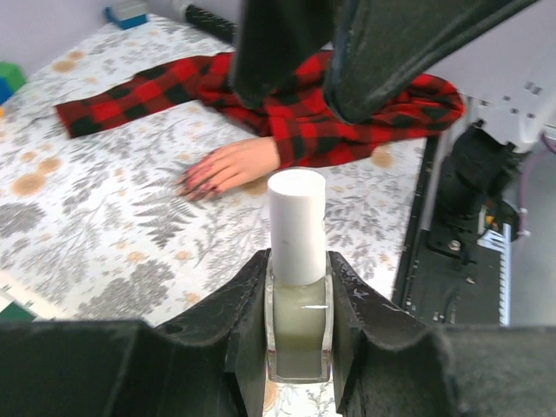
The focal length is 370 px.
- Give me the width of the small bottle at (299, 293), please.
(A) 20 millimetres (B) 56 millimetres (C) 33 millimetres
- A
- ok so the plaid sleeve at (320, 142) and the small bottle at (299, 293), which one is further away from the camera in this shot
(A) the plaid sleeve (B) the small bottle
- A
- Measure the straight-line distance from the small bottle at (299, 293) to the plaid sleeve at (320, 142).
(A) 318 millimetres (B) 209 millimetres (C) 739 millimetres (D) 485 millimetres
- D
